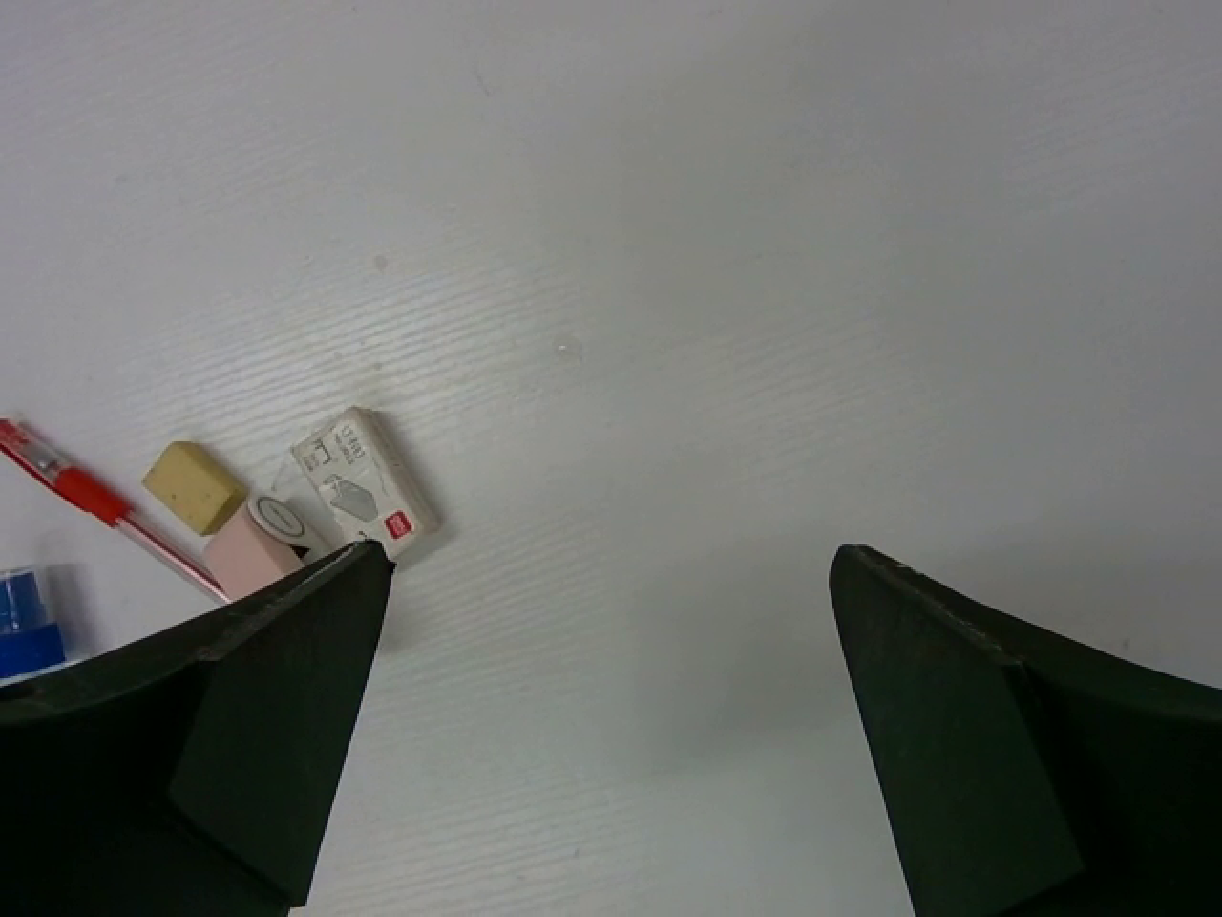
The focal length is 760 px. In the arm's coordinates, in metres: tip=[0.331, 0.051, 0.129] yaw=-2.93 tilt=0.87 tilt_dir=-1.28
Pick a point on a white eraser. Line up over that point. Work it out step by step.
White eraser: pixel (350, 463)
Where the gripper would land: (645, 517)
Error right in the picture ~ -0.106 m
Error up in the picture ~ 0.021 m
Picture right, in the arm's axes = (cos(yaw), sin(yaw)) = (cos(-2.93), sin(-2.93)) = (-0.978, -0.210)
Picture up, in the arm's axes = (-sin(yaw), cos(yaw)) = (0.210, -0.978)
Move = error right * picture right + error up * picture up = -0.106 * (-0.978, -0.210) + 0.021 * (0.210, -0.978) = (0.108, 0.002) m
Goal = tip + move = (0.331, 0.051) + (0.108, 0.002) = (0.439, 0.053) m
Length of the move = sqrt(0.108**2 + 0.002**2) = 0.108 m
Lined up before the move (within 0.02 m)? 0.108 >= 0.02, so no
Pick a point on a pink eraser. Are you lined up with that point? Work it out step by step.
Pink eraser: pixel (243, 554)
Where the gripper would land: (645, 517)
Error right in the picture ~ -0.138 m
Error up in the picture ~ -0.011 m
Picture right, in the arm's axes = (cos(yaw), sin(yaw)) = (cos(-2.93), sin(-2.93)) = (-0.978, -0.210)
Picture up, in the arm's axes = (-sin(yaw), cos(yaw)) = (0.210, -0.978)
Move = error right * picture right + error up * picture up = -0.138 * (-0.978, -0.210) + (-0.011) * (0.210, -0.978) = (0.133, 0.040) m
Goal = tip + move = (0.331, 0.051) + (0.133, 0.040) = (0.464, 0.091) m
Length of the move = sqrt(0.133**2 + 0.040**2) = 0.139 m
Lined up (within 0.02 m)? 0.139 >= 0.02, so no
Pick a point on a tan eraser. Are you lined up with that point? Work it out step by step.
Tan eraser: pixel (188, 478)
Where the gripper would land: (645, 517)
Error right in the picture ~ -0.173 m
Error up in the picture ~ 0.016 m
Picture right, in the arm's axes = (cos(yaw), sin(yaw)) = (cos(-2.93), sin(-2.93)) = (-0.978, -0.210)
Picture up, in the arm's axes = (-sin(yaw), cos(yaw)) = (0.210, -0.978)
Move = error right * picture right + error up * picture up = -0.173 * (-0.978, -0.210) + 0.016 * (0.210, -0.978) = (0.173, 0.021) m
Goal = tip + move = (0.331, 0.051) + (0.173, 0.021) = (0.504, 0.072) m
Length of the move = sqrt(0.173**2 + 0.021**2) = 0.174 m
Lined up (within 0.02 m)? 0.174 >= 0.02, so no
